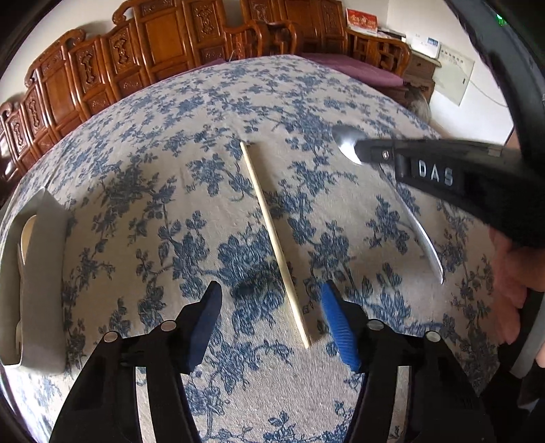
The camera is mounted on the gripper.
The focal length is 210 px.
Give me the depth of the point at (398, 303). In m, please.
around 0.119 meters
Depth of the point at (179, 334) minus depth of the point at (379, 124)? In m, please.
around -0.168 meters
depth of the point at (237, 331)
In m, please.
around 0.117 meters
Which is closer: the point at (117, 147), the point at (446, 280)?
the point at (446, 280)
